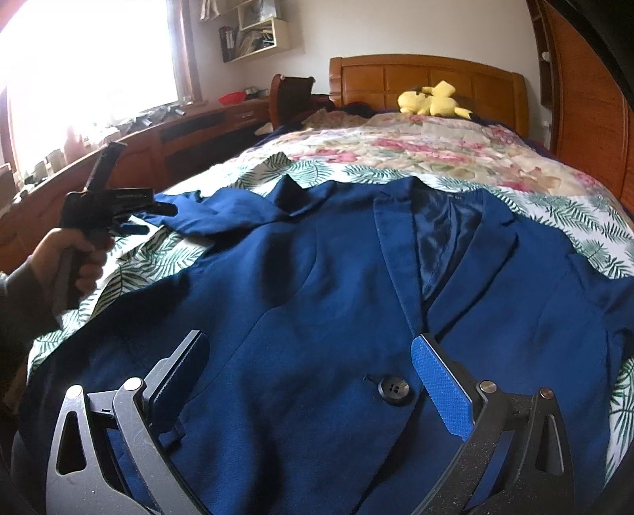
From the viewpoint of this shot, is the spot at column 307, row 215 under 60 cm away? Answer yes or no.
Yes.
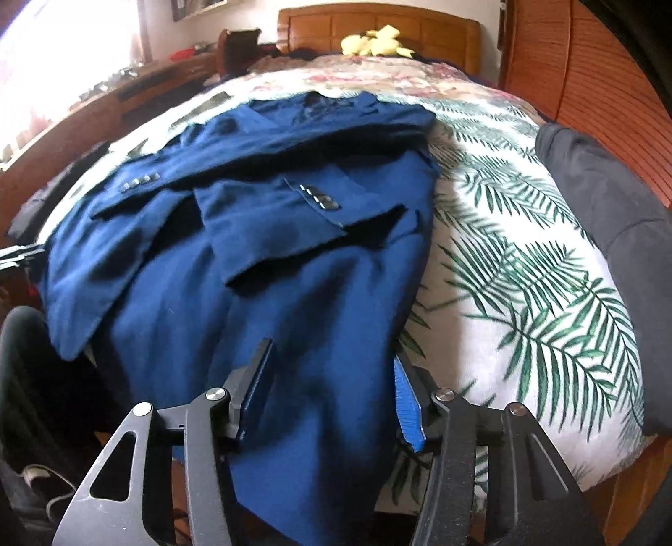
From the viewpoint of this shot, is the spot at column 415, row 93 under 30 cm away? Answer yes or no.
No.
